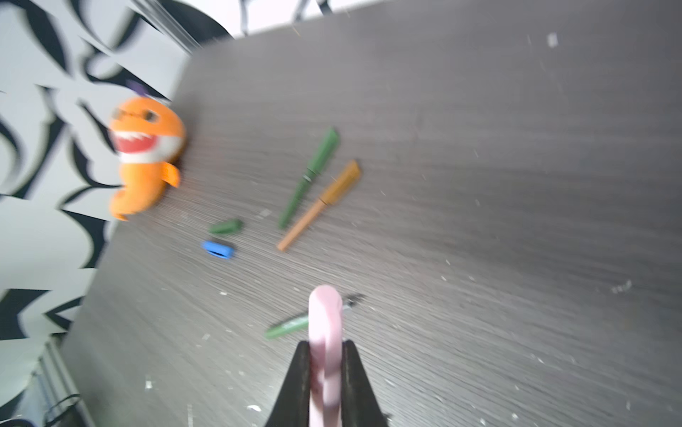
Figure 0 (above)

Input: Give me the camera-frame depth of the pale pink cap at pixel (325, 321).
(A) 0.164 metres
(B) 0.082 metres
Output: B
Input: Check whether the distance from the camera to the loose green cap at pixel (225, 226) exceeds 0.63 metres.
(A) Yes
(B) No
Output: B
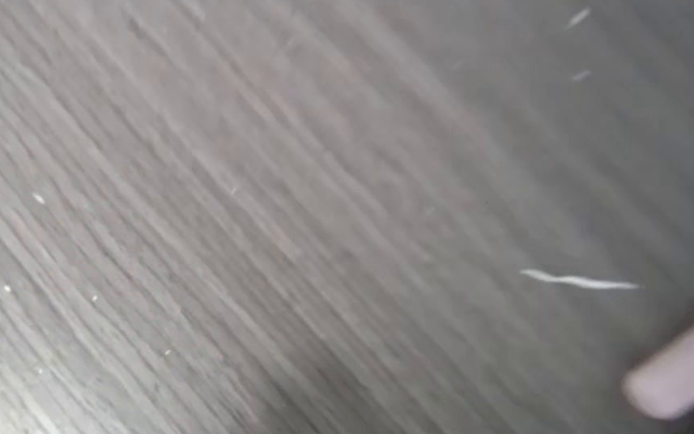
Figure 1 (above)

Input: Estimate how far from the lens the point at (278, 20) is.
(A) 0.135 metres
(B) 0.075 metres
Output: A
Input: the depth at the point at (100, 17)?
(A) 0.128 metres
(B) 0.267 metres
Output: A
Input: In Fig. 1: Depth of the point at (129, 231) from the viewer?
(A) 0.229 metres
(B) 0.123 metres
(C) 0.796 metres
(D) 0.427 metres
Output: B
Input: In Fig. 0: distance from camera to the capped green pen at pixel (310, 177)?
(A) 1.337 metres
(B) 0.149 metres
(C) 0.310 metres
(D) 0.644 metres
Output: C
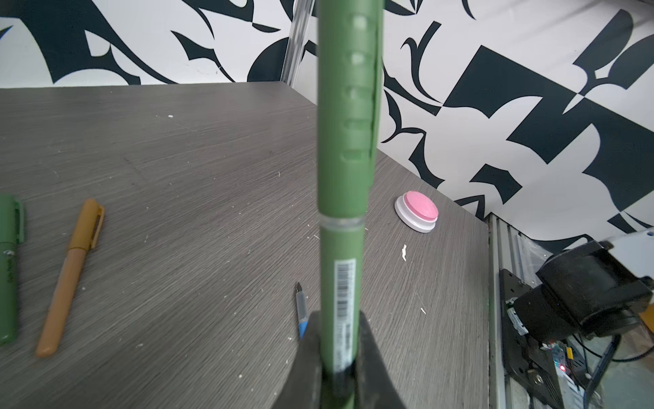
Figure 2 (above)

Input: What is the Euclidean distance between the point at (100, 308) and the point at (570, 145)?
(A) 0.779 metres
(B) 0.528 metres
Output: A
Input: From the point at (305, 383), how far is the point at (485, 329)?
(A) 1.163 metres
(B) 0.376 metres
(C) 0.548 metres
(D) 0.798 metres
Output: B
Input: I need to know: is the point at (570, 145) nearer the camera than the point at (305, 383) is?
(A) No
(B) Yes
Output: A
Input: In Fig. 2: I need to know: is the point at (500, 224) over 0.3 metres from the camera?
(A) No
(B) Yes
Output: B
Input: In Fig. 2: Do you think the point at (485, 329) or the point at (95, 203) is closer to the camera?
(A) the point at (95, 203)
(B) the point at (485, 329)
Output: A
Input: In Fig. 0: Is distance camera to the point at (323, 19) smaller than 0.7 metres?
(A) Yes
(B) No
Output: A
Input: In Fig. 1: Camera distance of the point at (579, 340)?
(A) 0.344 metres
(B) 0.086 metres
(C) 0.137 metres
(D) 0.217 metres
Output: C
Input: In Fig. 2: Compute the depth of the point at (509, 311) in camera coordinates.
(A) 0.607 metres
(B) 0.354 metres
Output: B
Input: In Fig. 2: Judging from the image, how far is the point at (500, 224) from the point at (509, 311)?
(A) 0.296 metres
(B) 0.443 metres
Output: A
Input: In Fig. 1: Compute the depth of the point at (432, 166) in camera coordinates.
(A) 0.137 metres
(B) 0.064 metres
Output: A
